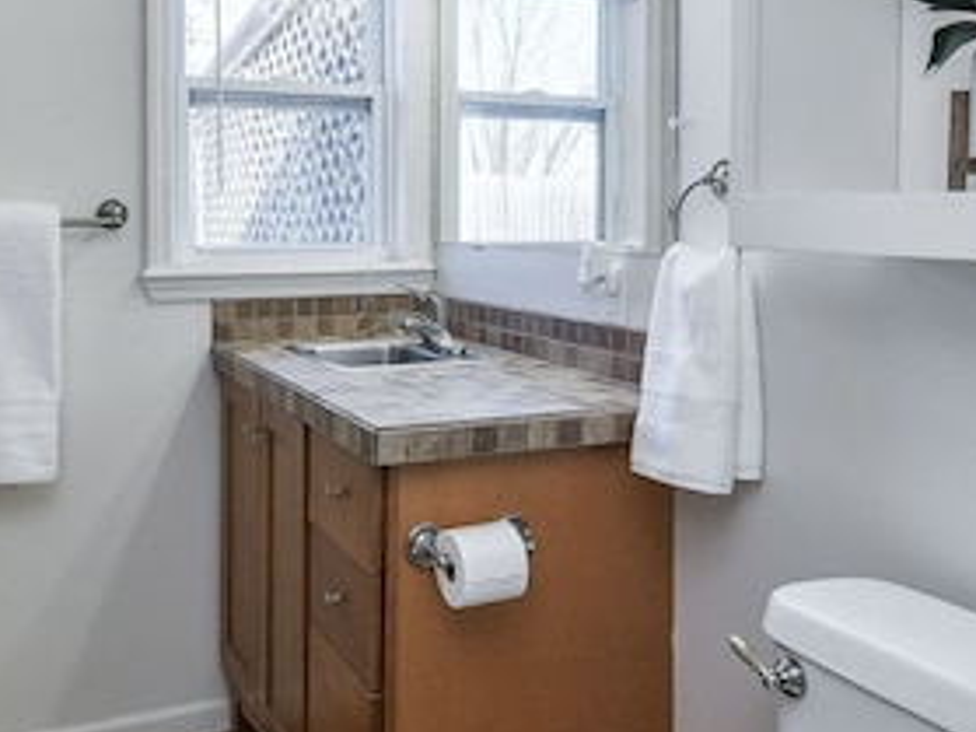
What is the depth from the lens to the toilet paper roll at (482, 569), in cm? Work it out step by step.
Edges: (431, 568), (531, 568)
Real span parallel to the image plane ≈ 14.5 cm
Apparent span = 531 - 431 = 100 px
Focal length ≈ 990 px
Distance = focal length × real span / apparent span = 990 × 14.5 / 100 = 143.6 cm
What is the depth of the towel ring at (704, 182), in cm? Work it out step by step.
Edges: (730, 159), (672, 240)
Real span parallel to the image plane ≈ 16.1 cm
Apparent span = √((730 - 672)² + (240 - 159)²) = 100 px
Distance = focal length × real span / apparent span = 990 × 16.1 / 100 = 159.4 cm
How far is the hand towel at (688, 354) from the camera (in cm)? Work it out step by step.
Edges: (695, 246), (693, 493)
Real span parallel to the image plane ≈ 36.9 cm
Apparent span = √((695 - 693)² + (493 - 246)²) = 247 px
Distance = focal length × real span / apparent span = 990 × 36.9 / 247 = 147.9 cm
